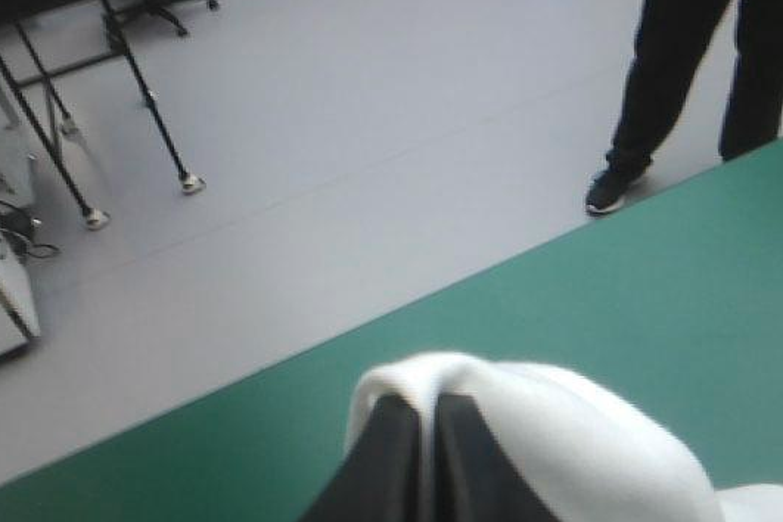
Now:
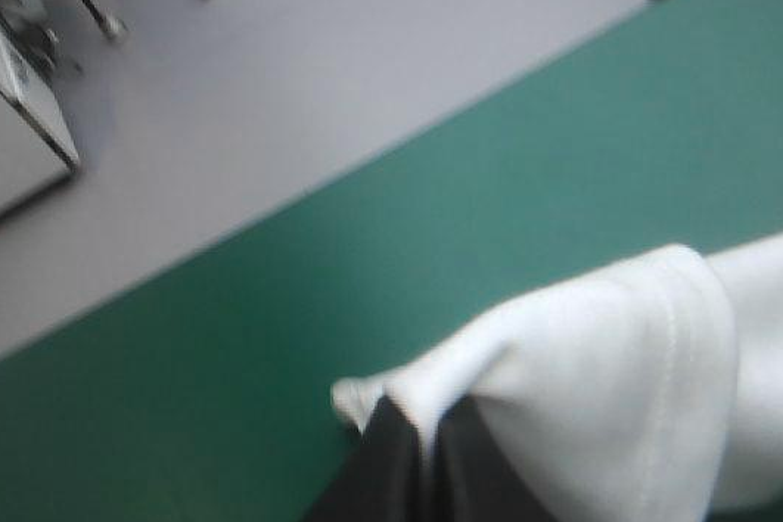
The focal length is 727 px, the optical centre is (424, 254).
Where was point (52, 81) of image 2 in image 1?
[27, 261]
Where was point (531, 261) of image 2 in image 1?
hidden
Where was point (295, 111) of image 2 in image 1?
[261, 301]
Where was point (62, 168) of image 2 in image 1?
[20, 339]
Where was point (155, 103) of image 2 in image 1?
[126, 287]
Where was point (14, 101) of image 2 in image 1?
out of view
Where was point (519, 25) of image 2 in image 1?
[474, 237]
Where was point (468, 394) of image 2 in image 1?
moved
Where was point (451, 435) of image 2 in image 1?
on the gripper
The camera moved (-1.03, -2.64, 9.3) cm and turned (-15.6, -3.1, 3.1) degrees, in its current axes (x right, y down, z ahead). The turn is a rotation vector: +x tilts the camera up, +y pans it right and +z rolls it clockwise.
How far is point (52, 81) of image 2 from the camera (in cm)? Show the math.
Match in image 1: (27, 261)
Lens distortion: small
Without the rotation = (27, 261) rotated by (15.6, 3.1, -3.1) degrees = (61, 82)
Parallax in x = 61 - 52 = 9 px, too small to triangulate
Depth by eye ≈ 258.2 cm
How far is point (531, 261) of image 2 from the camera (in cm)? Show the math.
Match in image 1: hidden, so can't triangulate
Depth by eye ≈ 62.3 cm
